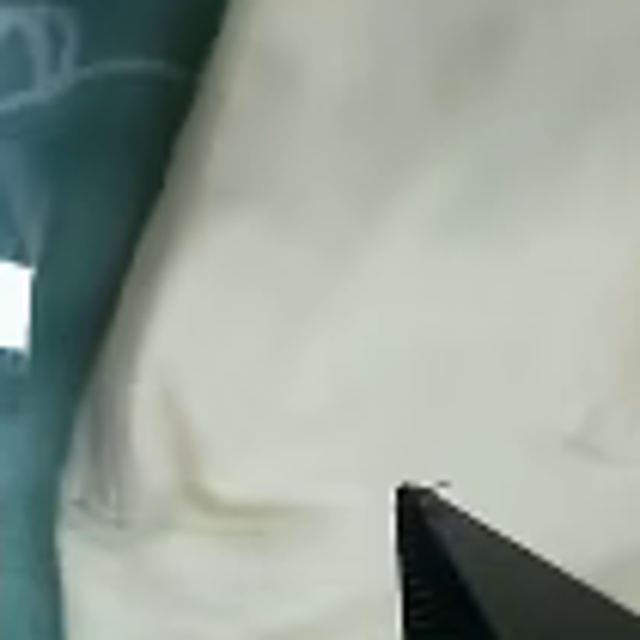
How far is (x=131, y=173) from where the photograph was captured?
17.0 cm

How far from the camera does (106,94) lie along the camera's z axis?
16.0cm

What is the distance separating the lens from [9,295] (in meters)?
0.172

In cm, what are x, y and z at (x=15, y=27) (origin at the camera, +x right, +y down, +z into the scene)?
(-3.1, -3.0, 14.7)

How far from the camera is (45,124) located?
0.158 metres

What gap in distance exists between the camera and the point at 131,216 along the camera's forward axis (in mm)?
175

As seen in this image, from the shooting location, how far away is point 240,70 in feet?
0.552

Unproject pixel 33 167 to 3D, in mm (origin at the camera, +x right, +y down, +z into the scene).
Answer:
(-32, -17, 161)

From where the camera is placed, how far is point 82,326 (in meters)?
0.184

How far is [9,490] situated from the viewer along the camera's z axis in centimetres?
19.8

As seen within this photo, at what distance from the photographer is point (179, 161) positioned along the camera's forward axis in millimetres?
173
